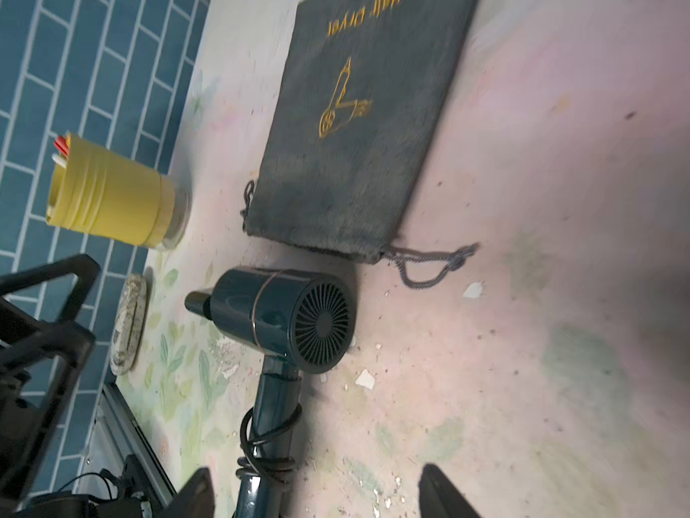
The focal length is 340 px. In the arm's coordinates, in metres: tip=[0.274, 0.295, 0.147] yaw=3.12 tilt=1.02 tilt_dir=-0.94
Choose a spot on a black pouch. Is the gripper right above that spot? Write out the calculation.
Black pouch: pixel (378, 31)
Spot straight below the gripper: (479, 438)
Offset right in the image ~ -0.040 m
Offset up in the image ~ 0.301 m
Image right, in the arm's axes = (cos(yaw), sin(yaw)) = (cos(3.12), sin(3.12)) = (-1.000, 0.022)
Image up, in the arm's axes = (-sin(yaw), cos(yaw)) = (-0.022, -1.000)
Move = offset right * image right + offset up * image up = -0.040 * (-1.000, 0.022) + 0.301 * (-0.022, -1.000) = (0.033, -0.302) m
New position = tip + move = (0.274, 0.295) + (0.033, -0.302) = (0.307, -0.007) m
Length of the move = sqrt(0.033**2 + (-0.302)**2) = 0.304 m
Lined up (within 0.02 m)? 0.304 >= 0.02, so no
